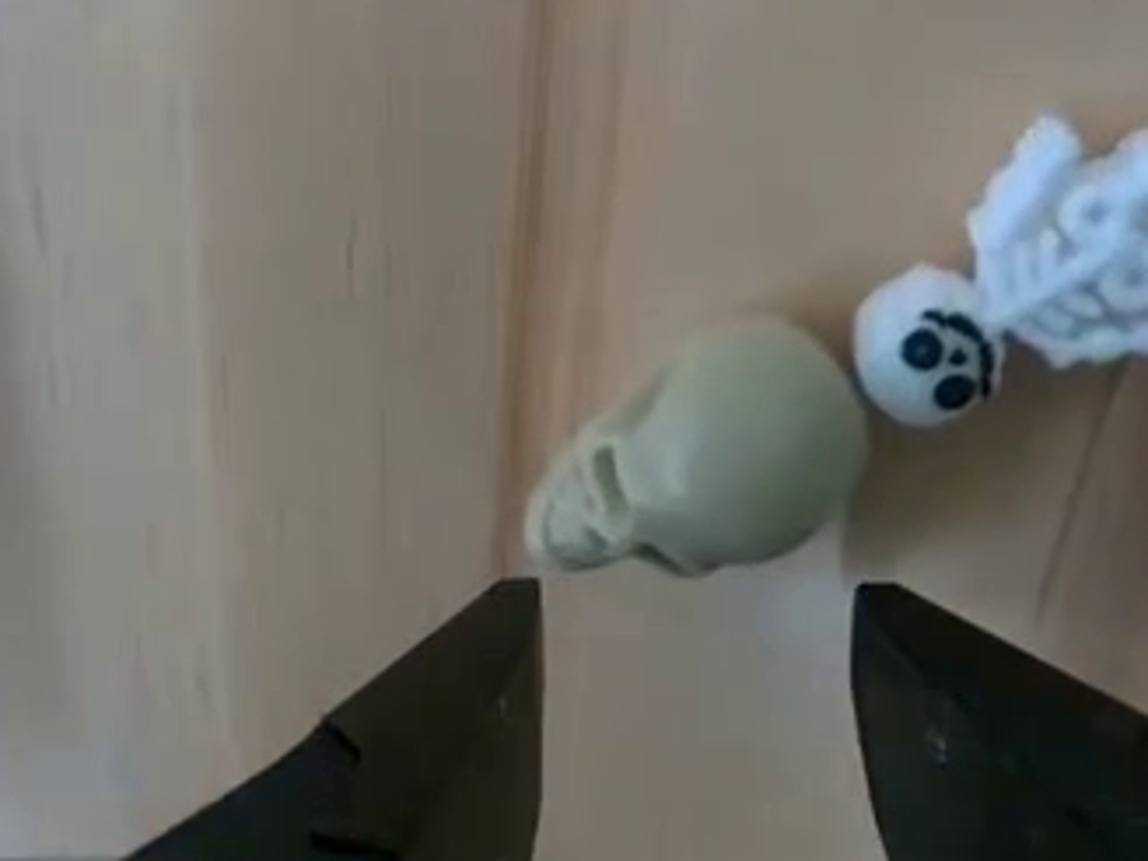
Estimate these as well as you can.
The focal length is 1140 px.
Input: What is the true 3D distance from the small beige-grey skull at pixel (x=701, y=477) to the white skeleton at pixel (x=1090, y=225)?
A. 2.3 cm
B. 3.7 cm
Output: B
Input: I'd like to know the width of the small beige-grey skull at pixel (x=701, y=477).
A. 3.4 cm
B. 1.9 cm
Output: B
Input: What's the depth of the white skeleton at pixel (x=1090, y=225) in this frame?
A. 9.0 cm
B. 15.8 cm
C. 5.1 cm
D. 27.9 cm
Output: A
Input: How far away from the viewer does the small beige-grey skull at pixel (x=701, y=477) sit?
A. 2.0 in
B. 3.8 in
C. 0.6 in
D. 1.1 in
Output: B
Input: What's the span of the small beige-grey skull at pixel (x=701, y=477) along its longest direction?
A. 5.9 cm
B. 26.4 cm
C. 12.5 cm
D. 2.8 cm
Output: D
